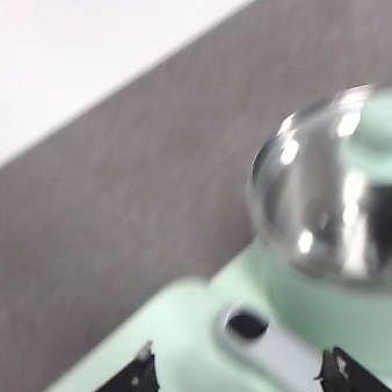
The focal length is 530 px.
Distance from the fingertips to the steamer near (383, 310): 15.9 centimetres.
